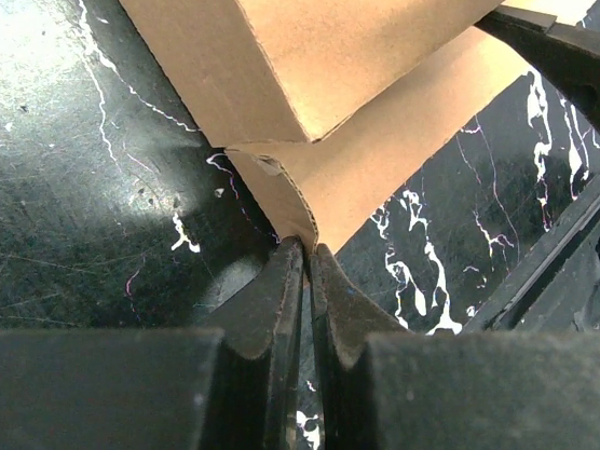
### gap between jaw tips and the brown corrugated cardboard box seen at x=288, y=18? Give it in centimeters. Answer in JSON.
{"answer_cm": 7.3}

